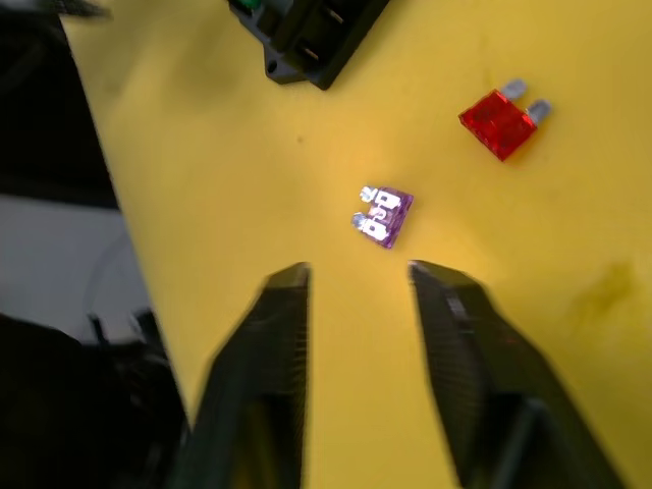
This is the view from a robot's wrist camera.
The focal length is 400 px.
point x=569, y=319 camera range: 0.10 meters
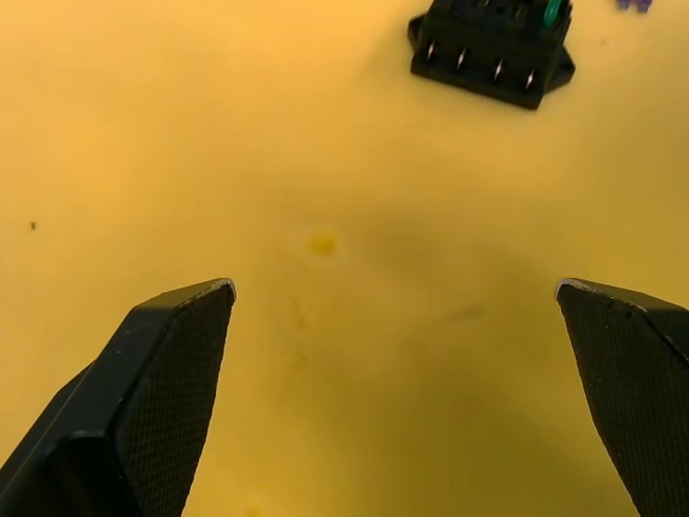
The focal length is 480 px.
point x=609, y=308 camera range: 0.08 meters
